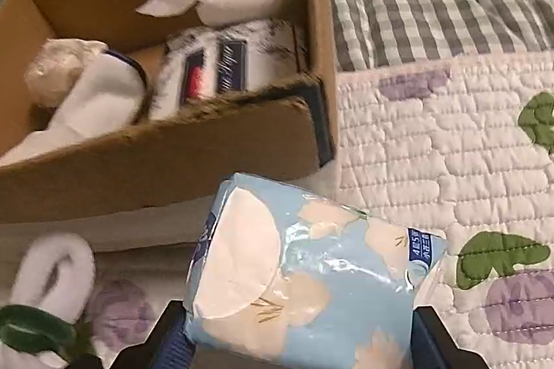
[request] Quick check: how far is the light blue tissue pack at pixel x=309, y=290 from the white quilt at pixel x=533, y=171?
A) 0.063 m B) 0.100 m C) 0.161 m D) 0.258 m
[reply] C
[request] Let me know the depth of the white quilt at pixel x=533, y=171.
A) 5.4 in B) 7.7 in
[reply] B
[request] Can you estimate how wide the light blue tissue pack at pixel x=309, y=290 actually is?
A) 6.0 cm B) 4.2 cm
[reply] A
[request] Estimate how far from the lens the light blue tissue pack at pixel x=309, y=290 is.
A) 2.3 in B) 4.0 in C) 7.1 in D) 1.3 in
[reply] B
